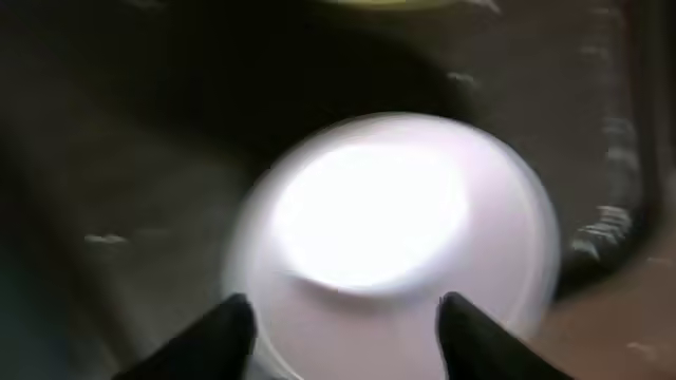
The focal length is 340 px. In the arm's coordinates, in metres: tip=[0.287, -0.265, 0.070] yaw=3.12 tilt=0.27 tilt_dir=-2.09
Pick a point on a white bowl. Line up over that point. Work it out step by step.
White bowl: at (369, 211)
Spot straight below the gripper: (320, 230)
Offset right in the picture: about 0.023 m
Offset up in the picture: about 0.008 m
Picture right, in the arm's axes = (cos(yaw), sin(yaw)) = (cos(3.12), sin(3.12)) = (-1.000, 0.022)
Picture up, in the arm's axes = (-sin(yaw), cos(yaw)) = (-0.022, -1.000)
Move = offset right * picture right + offset up * picture up = 0.023 * (-1.000, 0.022) + 0.008 * (-0.022, -1.000) = (-0.023, -0.007) m
Goal = tip + move = (0.287, -0.265) + (-0.023, -0.007) = (0.264, -0.272) m
Length of the move = sqrt((-0.023)^2 + (-0.007)^2) = 0.024 m
Already lined up (within 0.02 m)? 0.024 >= 0.02, so no
